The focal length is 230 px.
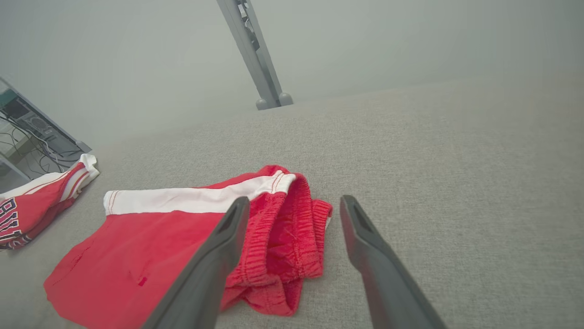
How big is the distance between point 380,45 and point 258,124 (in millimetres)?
380

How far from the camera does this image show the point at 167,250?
0.212 metres

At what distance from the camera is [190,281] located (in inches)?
2.44

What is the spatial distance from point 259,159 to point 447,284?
230 millimetres

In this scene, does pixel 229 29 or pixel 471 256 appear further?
pixel 229 29

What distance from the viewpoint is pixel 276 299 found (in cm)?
16.0

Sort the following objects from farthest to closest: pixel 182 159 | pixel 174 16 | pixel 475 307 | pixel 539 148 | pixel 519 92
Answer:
1. pixel 174 16
2. pixel 182 159
3. pixel 519 92
4. pixel 539 148
5. pixel 475 307

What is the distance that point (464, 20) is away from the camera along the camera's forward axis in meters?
0.462

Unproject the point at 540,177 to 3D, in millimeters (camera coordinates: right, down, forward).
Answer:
(212, 12, 182)

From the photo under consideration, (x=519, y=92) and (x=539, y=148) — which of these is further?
(x=519, y=92)

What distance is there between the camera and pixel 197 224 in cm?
22.9

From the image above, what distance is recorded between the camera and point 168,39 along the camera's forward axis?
60.0cm

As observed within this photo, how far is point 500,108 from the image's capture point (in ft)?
0.832

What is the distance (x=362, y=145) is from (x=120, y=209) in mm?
319

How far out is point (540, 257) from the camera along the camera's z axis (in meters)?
0.145

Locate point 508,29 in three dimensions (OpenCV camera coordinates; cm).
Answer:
(46.1, -28.6, 45.3)

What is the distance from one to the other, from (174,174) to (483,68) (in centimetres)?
70.5
